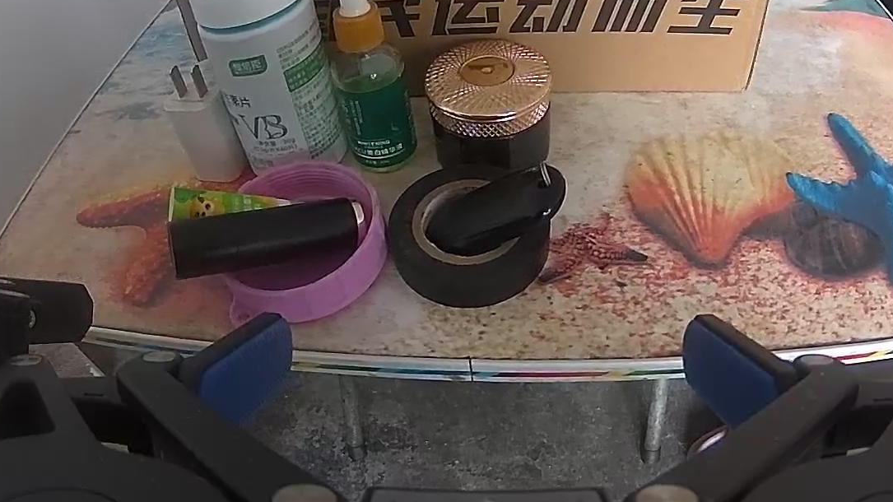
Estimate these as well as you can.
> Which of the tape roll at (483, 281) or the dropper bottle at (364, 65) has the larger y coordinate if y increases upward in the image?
The dropper bottle.
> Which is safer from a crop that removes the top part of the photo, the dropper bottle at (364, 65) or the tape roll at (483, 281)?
The tape roll.
